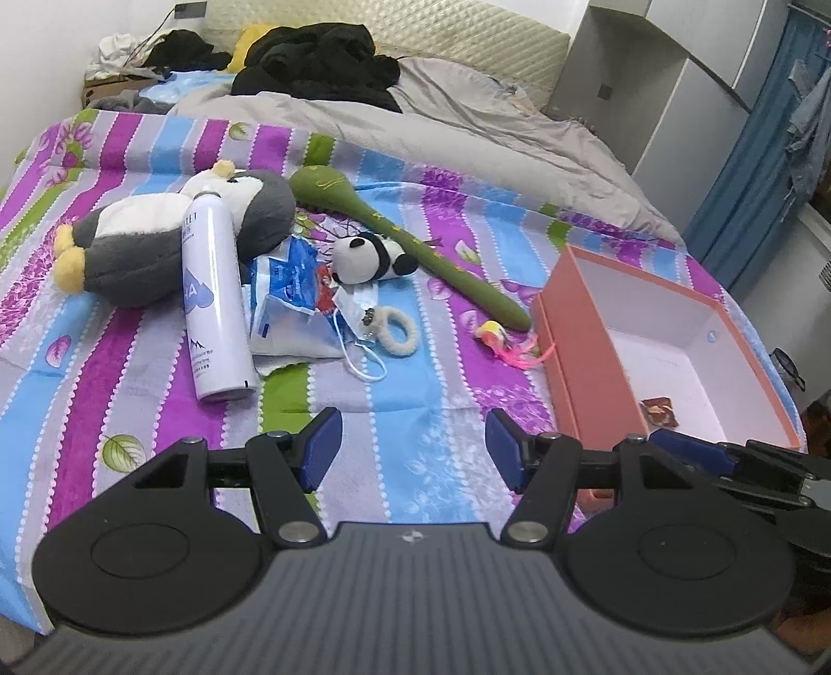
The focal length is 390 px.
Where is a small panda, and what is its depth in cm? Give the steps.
Location: (367, 256)
Opposite edges: (368, 231), (376, 280)
Apparent size = sqrt((376 - 368)**2 + (280 - 231)**2) = 50 px
Physical size ~ 6.3 cm
Depth = focal length * physical size / apparent size = 390 * 6.3 / 50 = 49.1 cm
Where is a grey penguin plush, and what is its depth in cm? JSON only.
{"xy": [122, 254], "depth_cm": 29.5}
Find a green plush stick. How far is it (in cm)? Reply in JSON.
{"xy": [316, 186], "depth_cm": 57.0}
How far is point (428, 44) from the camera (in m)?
1.502
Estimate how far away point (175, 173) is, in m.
0.565
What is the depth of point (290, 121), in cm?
61.5
